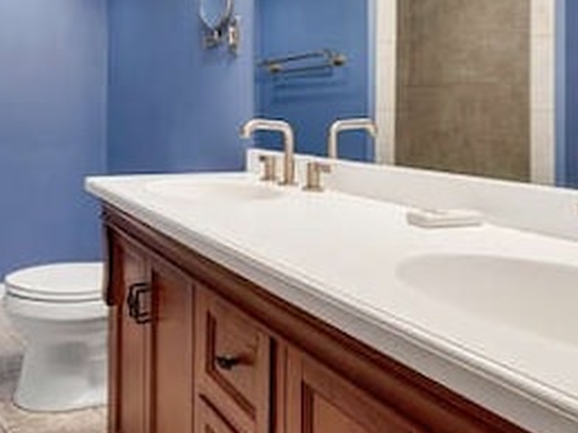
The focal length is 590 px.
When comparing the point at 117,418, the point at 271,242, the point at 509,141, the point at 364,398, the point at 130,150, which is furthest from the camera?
the point at 130,150

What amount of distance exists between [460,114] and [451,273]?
497 mm

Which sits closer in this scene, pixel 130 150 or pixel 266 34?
pixel 266 34

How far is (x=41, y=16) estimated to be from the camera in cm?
304

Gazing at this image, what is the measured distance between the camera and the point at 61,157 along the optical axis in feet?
10.7

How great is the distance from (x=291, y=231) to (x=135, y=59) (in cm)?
218

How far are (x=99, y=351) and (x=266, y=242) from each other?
1440mm

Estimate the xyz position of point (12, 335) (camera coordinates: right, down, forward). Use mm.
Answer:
(-1311, 578, 2679)

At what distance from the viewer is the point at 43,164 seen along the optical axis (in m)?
3.21

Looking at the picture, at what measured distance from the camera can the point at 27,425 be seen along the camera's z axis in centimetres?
199

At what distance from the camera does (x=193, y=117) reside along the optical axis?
7.86 ft

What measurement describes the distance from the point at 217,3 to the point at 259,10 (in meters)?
0.28

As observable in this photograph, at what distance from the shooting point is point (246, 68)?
198cm

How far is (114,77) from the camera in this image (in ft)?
10.6

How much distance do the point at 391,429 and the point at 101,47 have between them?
307 centimetres

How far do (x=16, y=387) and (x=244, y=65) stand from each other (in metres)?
1.49

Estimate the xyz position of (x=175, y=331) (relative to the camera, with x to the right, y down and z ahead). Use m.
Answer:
(-0.25, 0.23, 1.26)

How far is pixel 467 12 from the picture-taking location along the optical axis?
1.33 m

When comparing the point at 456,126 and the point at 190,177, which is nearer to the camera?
the point at 456,126

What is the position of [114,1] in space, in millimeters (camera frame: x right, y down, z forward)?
(-997, -1248, 3157)

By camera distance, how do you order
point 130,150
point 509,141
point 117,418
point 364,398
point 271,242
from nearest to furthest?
point 364,398 < point 271,242 < point 509,141 < point 117,418 < point 130,150

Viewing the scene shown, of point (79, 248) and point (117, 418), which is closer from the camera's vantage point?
point (117, 418)

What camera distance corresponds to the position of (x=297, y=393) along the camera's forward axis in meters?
0.88
